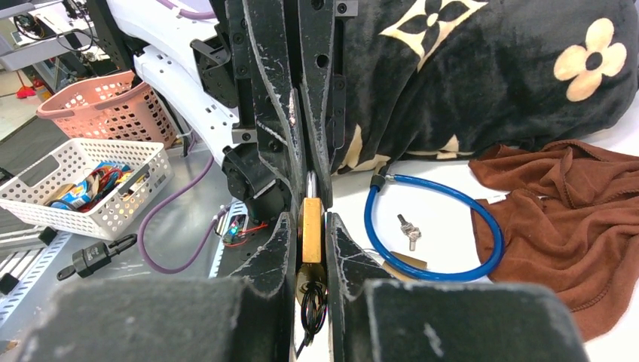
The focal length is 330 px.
the key near 411,231 distance from fingertips: 352 mm.
